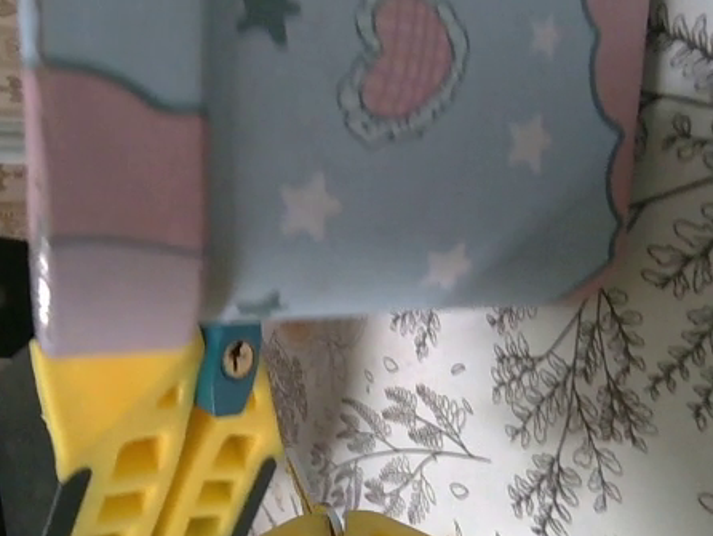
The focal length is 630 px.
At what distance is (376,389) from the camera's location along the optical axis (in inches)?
6.58

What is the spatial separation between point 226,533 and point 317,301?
0.324ft

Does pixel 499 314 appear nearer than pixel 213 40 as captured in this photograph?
No

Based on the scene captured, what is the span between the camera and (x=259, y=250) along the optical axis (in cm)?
7.3

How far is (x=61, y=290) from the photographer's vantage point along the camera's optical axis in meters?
0.066

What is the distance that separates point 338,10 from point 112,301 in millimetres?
41

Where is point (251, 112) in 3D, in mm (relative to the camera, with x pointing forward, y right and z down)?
(68, -11, -17)

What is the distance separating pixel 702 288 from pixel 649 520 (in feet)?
0.117

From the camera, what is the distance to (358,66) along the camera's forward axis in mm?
70

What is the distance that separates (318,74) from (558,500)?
8.3 centimetres

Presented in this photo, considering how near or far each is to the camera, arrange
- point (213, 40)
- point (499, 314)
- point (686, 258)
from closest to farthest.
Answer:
point (213, 40), point (686, 258), point (499, 314)

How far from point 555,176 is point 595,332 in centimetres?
3.0

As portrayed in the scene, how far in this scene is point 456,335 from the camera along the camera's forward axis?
13.4 centimetres

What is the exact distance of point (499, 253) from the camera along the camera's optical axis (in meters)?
0.086

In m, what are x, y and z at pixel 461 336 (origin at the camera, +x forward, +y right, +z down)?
(0.132, 0.022, 0.015)

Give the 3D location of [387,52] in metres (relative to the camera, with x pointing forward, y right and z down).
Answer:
(0.071, 0.003, -0.024)

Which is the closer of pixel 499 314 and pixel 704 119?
pixel 704 119

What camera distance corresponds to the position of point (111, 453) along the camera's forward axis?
0.120m

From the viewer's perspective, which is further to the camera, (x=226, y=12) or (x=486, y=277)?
(x=486, y=277)

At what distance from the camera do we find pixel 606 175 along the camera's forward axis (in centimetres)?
8.8

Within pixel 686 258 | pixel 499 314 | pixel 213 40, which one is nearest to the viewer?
pixel 213 40

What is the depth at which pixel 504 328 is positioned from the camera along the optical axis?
12.0 cm
